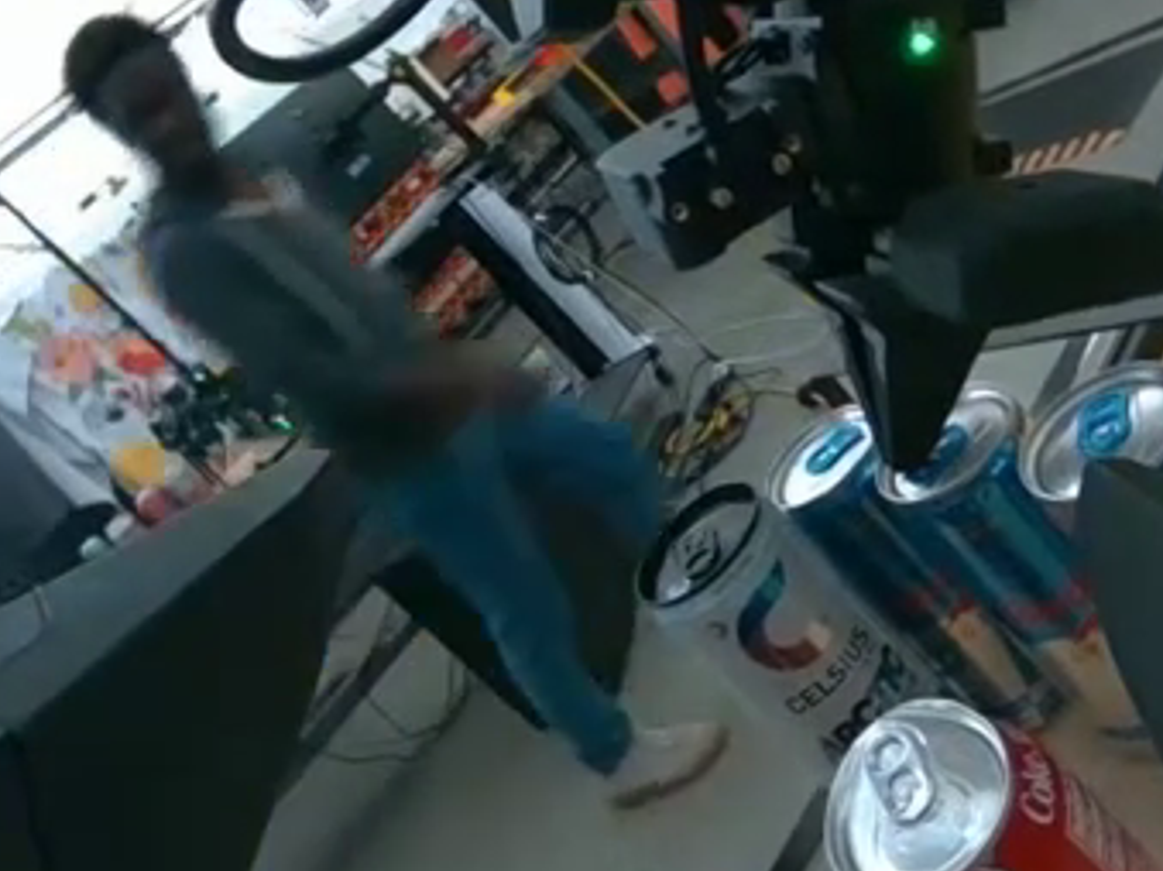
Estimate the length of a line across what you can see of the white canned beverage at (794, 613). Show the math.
Real size ≈ 4.7 cm
Edges: (729, 678), (832, 577)
Size in the image = √((832 − 729)² + (678 − 577)²) = 144 px
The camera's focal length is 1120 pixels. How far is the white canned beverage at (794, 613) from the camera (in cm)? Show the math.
Distance from the camera = focal length × real size / size in the image = 1120 × 4.7 / 144 = 36.6 cm
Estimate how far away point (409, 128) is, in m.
3.62
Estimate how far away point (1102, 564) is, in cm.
10.2
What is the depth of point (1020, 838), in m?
0.25
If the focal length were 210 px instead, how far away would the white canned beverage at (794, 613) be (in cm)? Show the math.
Distance from the camera = focal length × real size / size in the image = 210 × 4.7 / 144 = 6.9 cm
